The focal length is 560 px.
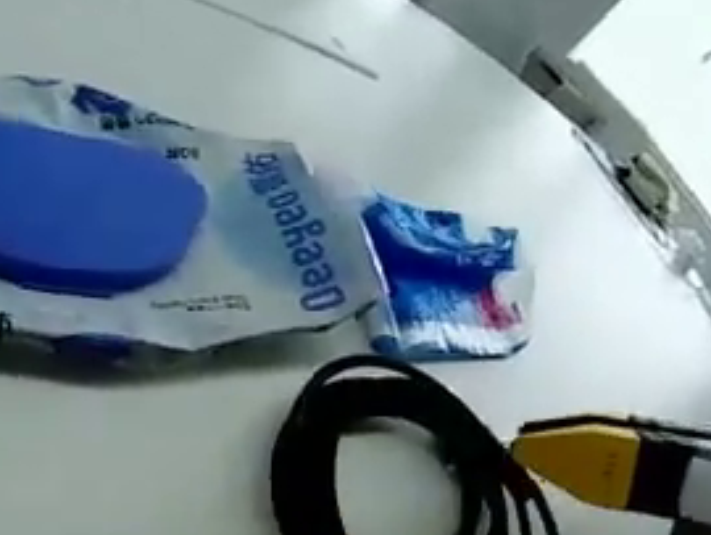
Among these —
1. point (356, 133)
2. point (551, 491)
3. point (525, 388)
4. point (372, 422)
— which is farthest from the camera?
point (356, 133)

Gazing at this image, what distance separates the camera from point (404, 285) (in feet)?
0.84

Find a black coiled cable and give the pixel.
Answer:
(406, 488)

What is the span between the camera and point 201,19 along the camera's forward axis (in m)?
0.36

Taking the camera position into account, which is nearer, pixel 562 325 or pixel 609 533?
pixel 609 533

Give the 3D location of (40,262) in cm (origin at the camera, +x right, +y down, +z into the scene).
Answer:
(-8.9, -0.4, 14.2)

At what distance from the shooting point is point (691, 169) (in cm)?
219.5

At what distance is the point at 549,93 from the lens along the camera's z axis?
2.20 metres

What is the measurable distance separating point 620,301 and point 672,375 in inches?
4.30

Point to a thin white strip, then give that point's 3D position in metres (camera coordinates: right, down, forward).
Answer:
[217,1], at (-0.104, -0.218, 0.405)

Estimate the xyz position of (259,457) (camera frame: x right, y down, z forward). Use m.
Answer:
(-0.029, 0.058, 0.161)

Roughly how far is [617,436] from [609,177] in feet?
4.14

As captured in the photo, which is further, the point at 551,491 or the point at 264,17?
the point at 264,17

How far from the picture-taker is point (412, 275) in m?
0.26

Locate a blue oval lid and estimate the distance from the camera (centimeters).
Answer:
(51,206), 15.7 centimeters

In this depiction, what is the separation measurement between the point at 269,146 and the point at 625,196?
128.9 cm

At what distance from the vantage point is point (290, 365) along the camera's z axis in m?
0.20

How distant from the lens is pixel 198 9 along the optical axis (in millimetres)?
374

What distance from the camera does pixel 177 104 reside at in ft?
0.87

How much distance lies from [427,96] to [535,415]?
392mm
